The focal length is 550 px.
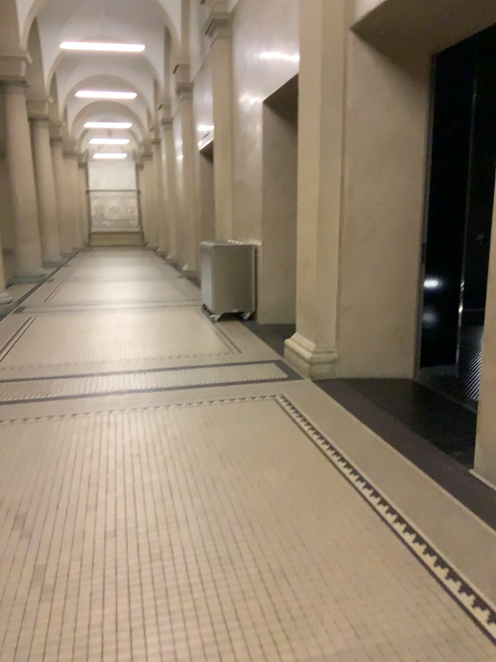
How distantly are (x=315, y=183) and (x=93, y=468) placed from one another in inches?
109

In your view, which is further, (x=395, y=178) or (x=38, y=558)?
(x=395, y=178)

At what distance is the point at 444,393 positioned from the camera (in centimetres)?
424

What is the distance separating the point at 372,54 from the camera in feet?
13.6

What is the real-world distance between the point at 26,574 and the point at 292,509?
45.1 inches

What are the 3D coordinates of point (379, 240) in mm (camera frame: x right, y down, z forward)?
(1068, -669, 4406)

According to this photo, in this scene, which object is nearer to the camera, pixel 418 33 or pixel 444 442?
pixel 444 442

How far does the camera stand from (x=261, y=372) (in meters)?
4.76

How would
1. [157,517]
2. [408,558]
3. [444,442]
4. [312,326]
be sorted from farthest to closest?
[312,326], [444,442], [157,517], [408,558]

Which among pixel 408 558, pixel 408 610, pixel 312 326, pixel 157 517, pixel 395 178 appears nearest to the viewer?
pixel 408 610

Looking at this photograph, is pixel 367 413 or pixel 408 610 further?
pixel 367 413

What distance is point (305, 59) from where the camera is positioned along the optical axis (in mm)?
4391

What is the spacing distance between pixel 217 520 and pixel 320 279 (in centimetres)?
256

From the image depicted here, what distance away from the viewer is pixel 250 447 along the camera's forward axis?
3.24m

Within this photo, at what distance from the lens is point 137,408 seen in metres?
3.94

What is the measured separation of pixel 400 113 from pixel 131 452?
3175 millimetres

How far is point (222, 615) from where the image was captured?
6.08 ft

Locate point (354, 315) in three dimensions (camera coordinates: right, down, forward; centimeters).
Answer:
(89, -7, 454)

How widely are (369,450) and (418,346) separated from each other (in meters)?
1.62

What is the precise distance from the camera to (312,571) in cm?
208

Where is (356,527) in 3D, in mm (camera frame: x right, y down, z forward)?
(475, 883, 2377)

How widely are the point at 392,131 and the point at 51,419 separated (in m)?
3.30

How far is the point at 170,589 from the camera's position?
1.99 m
